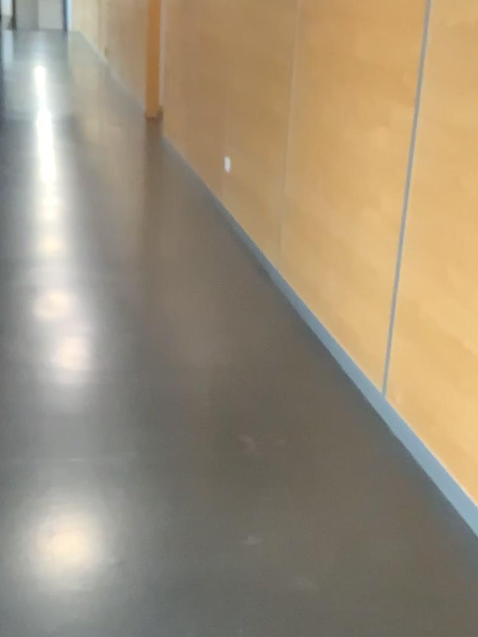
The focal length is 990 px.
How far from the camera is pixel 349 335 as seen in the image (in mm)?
3966

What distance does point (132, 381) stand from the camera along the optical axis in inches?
147

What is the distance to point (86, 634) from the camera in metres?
2.26

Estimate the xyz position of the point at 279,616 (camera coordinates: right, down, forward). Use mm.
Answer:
(99, 716, 2376)

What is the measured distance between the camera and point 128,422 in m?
3.38

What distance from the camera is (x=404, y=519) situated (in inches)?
113

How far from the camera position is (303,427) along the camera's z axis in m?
3.44

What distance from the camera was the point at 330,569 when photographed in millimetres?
2588

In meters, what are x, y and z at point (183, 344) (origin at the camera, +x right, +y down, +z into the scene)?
(-0.23, 0.11, 4.15)

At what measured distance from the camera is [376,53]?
11.6ft

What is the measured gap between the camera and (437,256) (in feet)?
9.92
